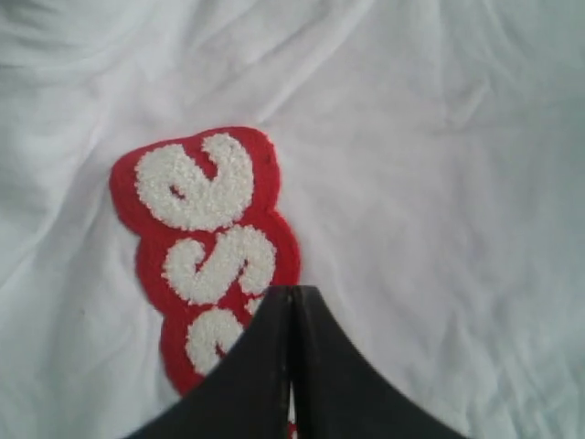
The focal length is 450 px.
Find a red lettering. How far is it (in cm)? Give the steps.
Location: (206, 239)
Edge pixels: (139, 277), (291, 231)
Apparent size = sqrt((291 - 139)^2 + (277 - 231)^2) = 159 px
Actual size: about 6.4 cm
Depth = focal length * actual size / apparent size = 450 * 6.4 / 159 = 18.1 cm
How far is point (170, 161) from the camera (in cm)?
17.4
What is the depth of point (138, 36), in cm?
18.4
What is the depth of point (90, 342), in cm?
18.8
